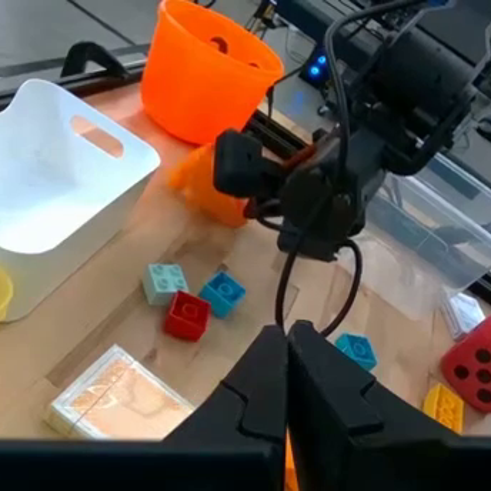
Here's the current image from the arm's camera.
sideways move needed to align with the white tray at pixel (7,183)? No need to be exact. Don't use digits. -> left by twenty-two centimetres
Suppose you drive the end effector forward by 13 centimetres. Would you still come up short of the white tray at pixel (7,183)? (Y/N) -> Y
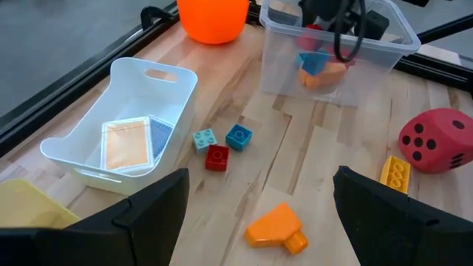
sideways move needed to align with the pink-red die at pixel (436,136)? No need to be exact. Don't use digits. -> right by twenty-nine centimetres
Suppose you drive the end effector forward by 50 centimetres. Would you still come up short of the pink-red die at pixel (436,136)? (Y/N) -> N
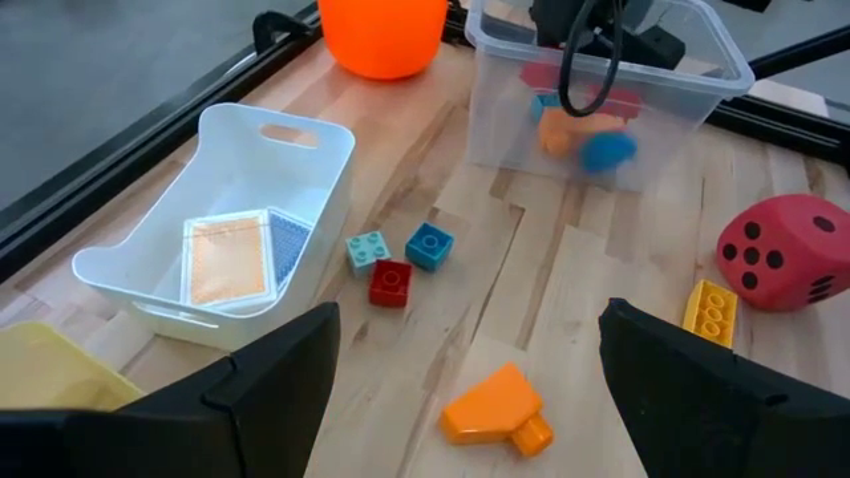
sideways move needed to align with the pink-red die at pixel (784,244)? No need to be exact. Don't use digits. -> right by twenty-nine centimetres
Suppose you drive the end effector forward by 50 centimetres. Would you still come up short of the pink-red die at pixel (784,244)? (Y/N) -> N
